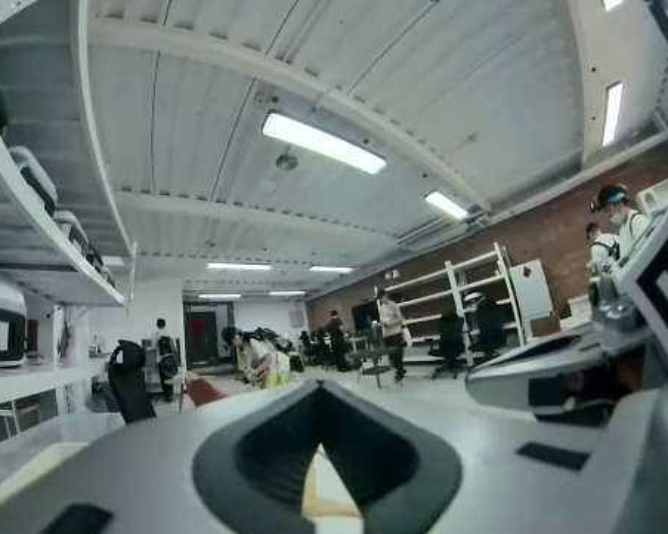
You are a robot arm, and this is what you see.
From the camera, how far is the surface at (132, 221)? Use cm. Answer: Around 243.0 cm.
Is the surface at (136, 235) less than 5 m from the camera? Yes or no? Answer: Yes.
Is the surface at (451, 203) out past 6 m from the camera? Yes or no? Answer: No.
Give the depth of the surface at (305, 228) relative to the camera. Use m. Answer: 3.467 m.
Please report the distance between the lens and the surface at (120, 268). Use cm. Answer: Estimated at 337.4 cm.
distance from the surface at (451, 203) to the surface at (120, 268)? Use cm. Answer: Around 602.3 cm.
